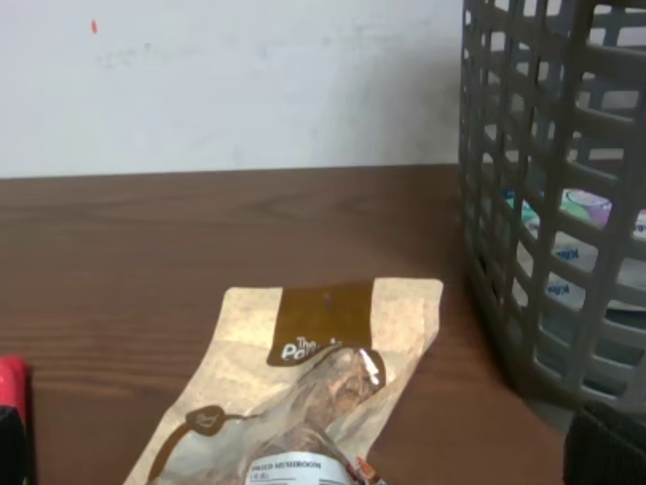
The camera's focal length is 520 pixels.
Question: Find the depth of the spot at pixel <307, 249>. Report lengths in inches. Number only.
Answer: 18.4

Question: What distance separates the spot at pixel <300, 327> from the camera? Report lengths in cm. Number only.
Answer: 35.6

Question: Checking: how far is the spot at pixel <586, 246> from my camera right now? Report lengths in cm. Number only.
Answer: 24.3

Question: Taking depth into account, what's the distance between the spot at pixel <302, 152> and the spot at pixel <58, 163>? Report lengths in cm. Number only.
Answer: 29.8

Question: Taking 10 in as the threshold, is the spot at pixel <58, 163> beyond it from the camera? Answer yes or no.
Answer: Yes.

